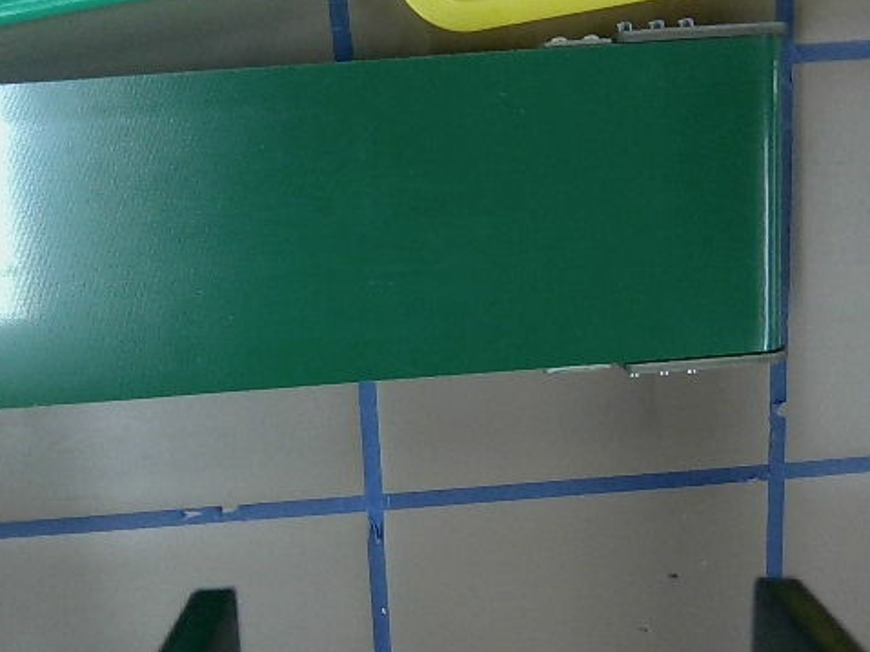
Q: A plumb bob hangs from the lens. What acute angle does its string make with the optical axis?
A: 13 deg.
